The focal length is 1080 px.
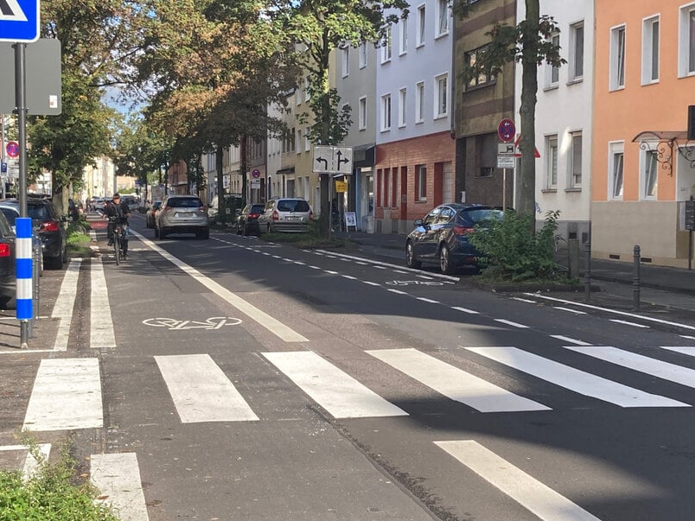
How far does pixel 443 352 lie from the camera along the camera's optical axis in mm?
10463

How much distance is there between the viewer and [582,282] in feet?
62.2

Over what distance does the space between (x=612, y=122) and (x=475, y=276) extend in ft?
37.1

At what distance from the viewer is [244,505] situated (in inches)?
203

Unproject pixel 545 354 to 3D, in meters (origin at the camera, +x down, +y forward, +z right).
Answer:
(0.90, 10.35, 1.90)

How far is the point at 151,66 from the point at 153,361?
18.8m

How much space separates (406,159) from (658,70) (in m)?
21.6

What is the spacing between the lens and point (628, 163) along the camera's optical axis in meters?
28.2

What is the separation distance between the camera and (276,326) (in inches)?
495

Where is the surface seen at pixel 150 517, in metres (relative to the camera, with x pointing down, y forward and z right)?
(1.17, 4.94, -0.90)

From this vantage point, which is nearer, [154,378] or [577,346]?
[154,378]

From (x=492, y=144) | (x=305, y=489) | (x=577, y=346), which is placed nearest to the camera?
(x=305, y=489)

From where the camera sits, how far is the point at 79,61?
27.6 m

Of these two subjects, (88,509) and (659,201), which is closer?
(88,509)

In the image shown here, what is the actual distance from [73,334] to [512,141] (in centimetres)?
1231

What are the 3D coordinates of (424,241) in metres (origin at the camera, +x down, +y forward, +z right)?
(-0.42, 23.99, 1.70)

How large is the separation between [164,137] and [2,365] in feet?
149

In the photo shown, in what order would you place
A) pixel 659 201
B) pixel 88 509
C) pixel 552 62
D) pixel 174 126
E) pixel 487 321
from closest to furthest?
1. pixel 88 509
2. pixel 487 321
3. pixel 552 62
4. pixel 659 201
5. pixel 174 126

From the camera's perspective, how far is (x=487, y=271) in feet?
62.8

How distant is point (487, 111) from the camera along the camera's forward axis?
38.0 meters

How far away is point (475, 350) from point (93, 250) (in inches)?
848

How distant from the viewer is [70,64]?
2739 centimetres

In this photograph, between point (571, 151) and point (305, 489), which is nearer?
point (305, 489)
